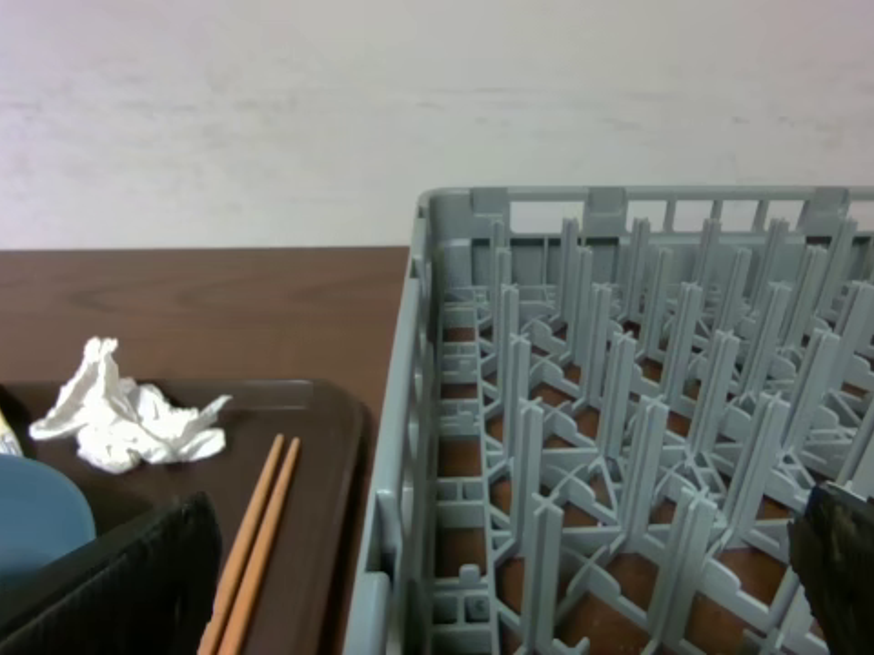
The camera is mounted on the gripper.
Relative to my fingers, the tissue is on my left.
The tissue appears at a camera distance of 12.8 inches.
